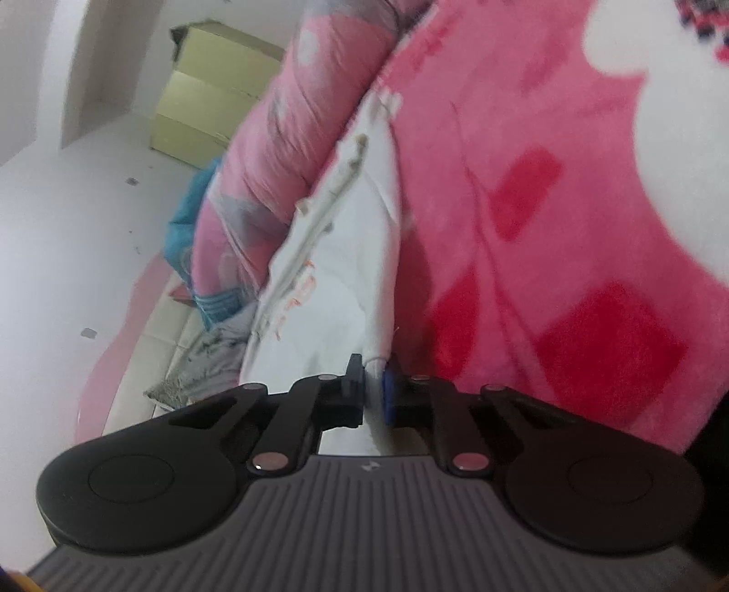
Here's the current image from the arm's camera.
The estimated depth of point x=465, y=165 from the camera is 0.201 m.
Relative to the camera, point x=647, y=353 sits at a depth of 0.072 m.
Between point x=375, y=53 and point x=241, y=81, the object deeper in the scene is point x=241, y=81.
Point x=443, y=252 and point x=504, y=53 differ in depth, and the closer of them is point x=443, y=252.
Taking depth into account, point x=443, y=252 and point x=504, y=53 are 0.186 m apart.
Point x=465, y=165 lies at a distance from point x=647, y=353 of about 0.161 m.
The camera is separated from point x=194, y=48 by 1.694 m.
